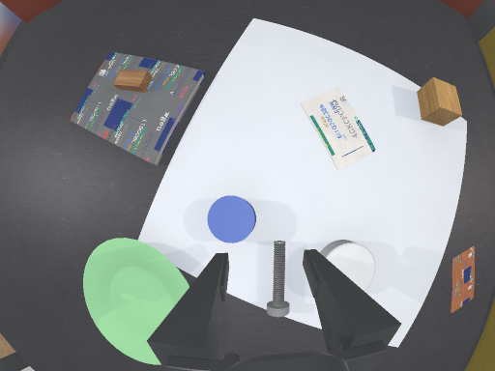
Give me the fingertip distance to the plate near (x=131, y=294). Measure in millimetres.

around 189 millimetres

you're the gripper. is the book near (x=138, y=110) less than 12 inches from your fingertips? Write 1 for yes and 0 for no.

1

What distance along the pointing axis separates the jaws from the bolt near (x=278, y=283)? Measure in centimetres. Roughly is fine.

around 4 centimetres

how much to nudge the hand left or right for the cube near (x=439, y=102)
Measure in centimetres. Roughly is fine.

21 centimetres to the right

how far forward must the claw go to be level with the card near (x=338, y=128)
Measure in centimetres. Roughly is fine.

around 11 centimetres

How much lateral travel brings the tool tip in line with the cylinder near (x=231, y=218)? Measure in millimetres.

27 millimetres to the left

